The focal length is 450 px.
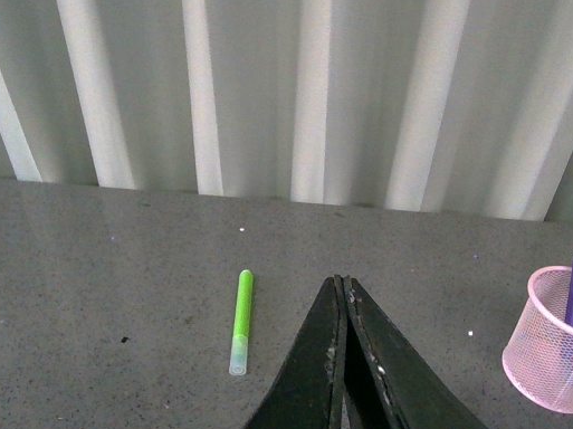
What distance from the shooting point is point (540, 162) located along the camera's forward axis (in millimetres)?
612

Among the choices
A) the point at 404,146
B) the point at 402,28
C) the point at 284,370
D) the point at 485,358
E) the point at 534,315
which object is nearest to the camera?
the point at 284,370

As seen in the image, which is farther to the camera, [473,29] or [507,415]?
[473,29]

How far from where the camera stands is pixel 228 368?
0.423m

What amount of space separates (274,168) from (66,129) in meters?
0.337

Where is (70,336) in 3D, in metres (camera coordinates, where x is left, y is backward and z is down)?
(0.215, -0.448, 0.122)

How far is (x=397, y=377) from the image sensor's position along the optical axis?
6.8cm

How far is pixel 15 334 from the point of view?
449 millimetres

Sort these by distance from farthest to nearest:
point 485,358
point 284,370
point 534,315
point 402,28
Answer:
point 402,28, point 485,358, point 534,315, point 284,370

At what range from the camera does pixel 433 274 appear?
55.3 centimetres

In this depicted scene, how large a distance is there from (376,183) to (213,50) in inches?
12.41

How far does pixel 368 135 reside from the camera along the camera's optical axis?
64.1 centimetres

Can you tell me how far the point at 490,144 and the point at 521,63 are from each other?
12.2 centimetres

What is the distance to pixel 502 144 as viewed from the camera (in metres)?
0.645

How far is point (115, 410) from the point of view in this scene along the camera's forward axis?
0.382 metres

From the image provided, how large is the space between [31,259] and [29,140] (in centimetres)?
21.9

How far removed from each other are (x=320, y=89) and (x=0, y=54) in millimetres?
429

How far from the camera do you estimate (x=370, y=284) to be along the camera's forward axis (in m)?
0.533

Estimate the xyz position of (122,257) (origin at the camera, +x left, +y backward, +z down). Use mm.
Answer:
(204, -558, 53)

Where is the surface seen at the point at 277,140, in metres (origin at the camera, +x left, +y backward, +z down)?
(0.013, -0.675, -0.113)

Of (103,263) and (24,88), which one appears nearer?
(103,263)

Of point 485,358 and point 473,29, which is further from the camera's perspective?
point 473,29

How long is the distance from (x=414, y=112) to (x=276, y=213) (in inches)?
9.49
